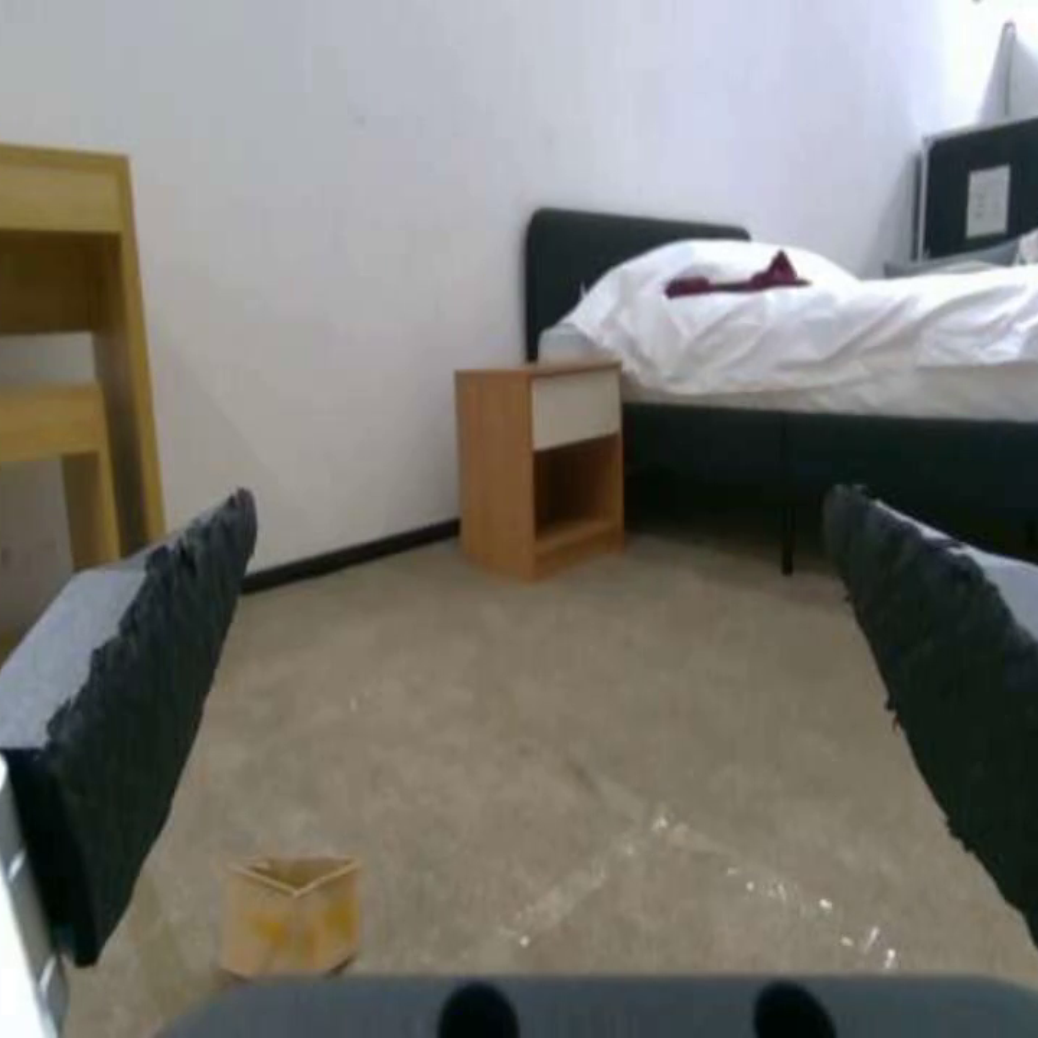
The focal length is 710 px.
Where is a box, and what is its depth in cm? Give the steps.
Position in the image: (290, 913)
Endpoints: (224, 917), (361, 917)
Size in pixels = 361 - 224 = 137 px
Real size ≈ 14.9 cm
Depth = focal length · real size / size in pixels = 710 · 14.9 / 137 = 77.2 cm
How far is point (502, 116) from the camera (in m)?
2.41
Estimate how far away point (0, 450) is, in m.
1.20
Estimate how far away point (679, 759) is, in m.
1.12
